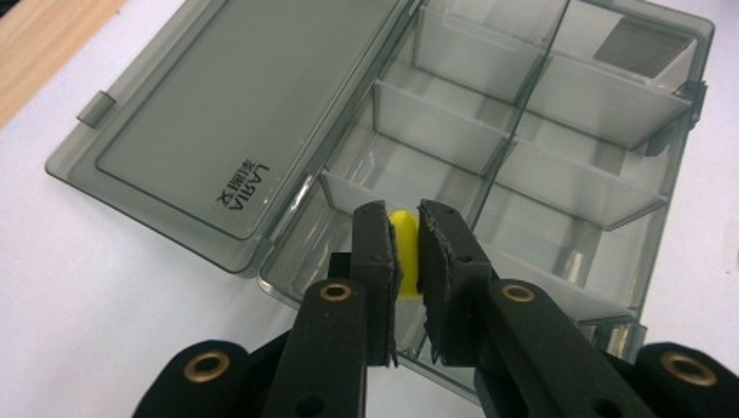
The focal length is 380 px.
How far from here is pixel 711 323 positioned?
0.171m

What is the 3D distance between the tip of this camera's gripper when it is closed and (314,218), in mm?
83

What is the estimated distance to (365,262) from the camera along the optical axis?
73mm

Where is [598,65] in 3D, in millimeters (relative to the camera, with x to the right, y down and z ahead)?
(130, -82, 213)

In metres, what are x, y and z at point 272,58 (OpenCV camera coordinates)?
(-0.057, -0.089, 0.223)

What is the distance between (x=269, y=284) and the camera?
5.65 inches

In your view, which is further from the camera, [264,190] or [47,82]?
[47,82]

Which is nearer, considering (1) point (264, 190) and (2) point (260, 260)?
(2) point (260, 260)

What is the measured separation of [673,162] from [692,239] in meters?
0.056

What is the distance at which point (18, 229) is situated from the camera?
194 mm

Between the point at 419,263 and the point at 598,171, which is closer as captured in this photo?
the point at 419,263

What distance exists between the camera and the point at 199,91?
0.217 metres

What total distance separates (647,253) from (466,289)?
0.115m

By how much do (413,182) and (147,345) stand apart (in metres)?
0.149

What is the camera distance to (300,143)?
0.201 meters

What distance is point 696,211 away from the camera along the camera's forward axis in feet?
0.618

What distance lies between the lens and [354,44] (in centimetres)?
22.2

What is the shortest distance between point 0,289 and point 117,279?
0.058 metres

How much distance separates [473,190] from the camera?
192mm

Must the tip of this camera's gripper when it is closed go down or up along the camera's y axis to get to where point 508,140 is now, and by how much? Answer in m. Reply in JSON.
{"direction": "up", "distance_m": 0.036}

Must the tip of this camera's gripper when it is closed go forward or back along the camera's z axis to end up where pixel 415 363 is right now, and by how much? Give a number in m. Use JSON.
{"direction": "forward", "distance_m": 0.026}

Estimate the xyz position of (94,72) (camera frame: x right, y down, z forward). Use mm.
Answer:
(-167, -84, 228)

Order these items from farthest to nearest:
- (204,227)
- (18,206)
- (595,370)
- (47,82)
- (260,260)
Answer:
(47,82) > (18,206) > (204,227) > (260,260) > (595,370)

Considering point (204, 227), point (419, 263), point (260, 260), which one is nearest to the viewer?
point (419, 263)

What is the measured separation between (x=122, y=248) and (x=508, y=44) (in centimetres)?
21.3

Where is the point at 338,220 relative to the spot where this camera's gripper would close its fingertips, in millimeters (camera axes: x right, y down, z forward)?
(-25, -2, 75)

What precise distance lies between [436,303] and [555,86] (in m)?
0.153
